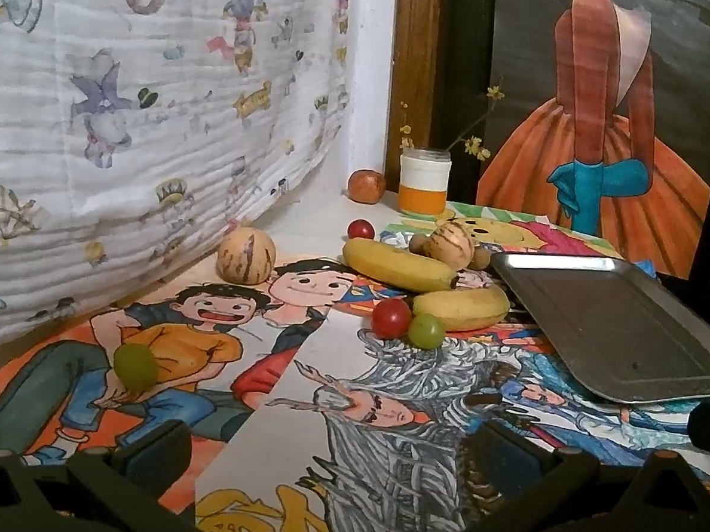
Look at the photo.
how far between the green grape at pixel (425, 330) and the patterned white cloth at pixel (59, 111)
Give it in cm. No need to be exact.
Roughly 27 cm.
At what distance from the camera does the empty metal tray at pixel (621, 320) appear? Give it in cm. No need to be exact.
Roughly 37 cm.
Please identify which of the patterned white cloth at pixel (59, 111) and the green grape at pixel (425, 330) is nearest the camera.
The patterned white cloth.
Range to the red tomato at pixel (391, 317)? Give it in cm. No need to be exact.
Roughly 30 cm.
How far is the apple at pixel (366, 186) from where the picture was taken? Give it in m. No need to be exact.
Roughly 0.72 m.
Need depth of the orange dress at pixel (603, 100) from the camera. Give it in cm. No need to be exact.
Roughly 76 cm.
